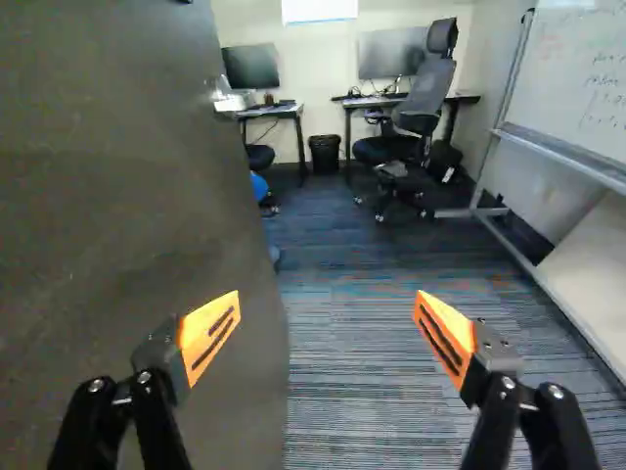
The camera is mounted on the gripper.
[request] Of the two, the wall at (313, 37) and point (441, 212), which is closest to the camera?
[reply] Point (441, 212) is closer.
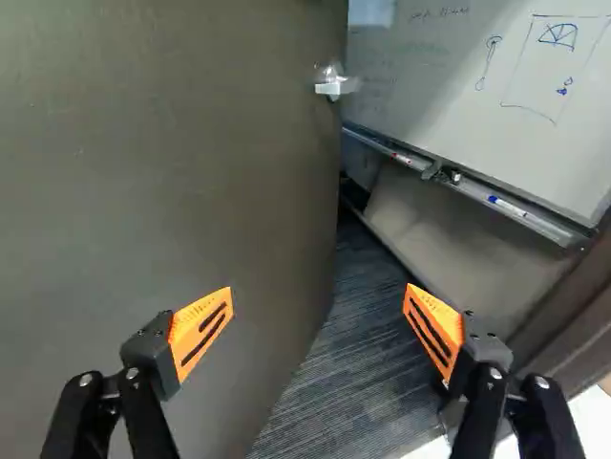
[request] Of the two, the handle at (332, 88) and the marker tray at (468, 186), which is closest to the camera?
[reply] The handle is closer.
